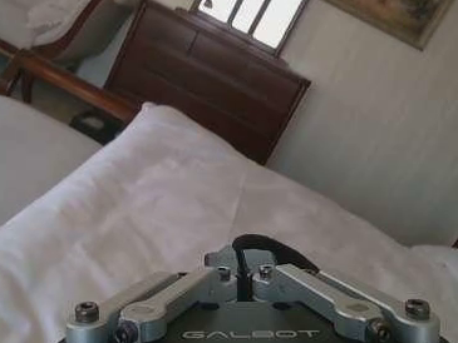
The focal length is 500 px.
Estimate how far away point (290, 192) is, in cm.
141.1
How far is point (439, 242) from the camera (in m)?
3.513
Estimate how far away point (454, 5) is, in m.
3.178
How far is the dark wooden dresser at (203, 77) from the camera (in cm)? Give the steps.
True size ≈ 109.1 cm
Endpoints: (126, 40), (288, 119)
Size in the image = √((288 − 126)² + (119 − 40)²) = 180 px
Distance = focal length × true size / size in the image = 500 × 109.1 / 180 = 303.1 cm
